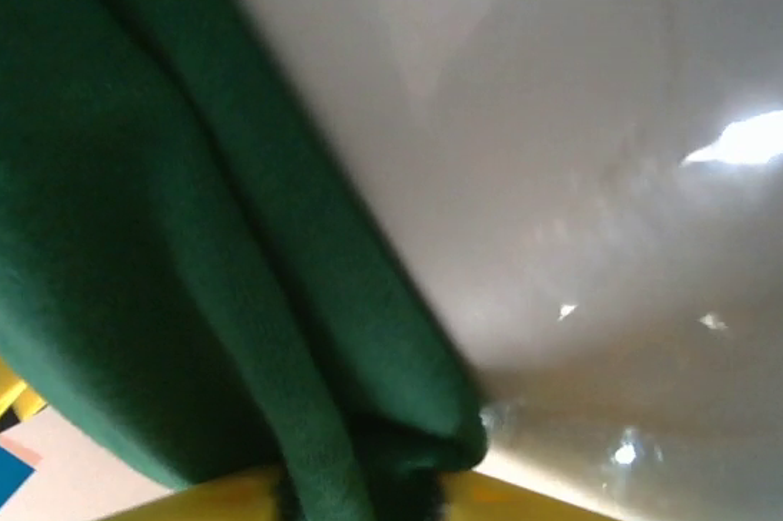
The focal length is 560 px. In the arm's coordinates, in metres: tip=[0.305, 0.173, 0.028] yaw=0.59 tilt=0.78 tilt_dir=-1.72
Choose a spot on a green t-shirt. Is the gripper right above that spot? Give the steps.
Green t-shirt: pixel (113, 201)
Going straight down, the gripper lands at: (361, 488)
Gap right in the image ≈ -0.046 m
Gap up in the image ≈ 0.038 m
Image right, in the arm's axes = (cos(yaw), sin(yaw)) = (cos(0.59), sin(0.59)) = (0.831, 0.556)
Image up, in the arm's axes = (-sin(yaw), cos(yaw)) = (-0.556, 0.831)
Move = gap right × image right + gap up × image up = -0.046 × (0.831, 0.556) + 0.038 × (-0.556, 0.831) = (-0.059, 0.006) m
Target = tip + move = (0.305, 0.173) + (-0.059, 0.006) = (0.246, 0.179) m
Length of the move = √((-0.059)² + 0.006²) = 0.059 m
Lined up (within 0.02 m)? 0.059 ≥ 0.02, so no
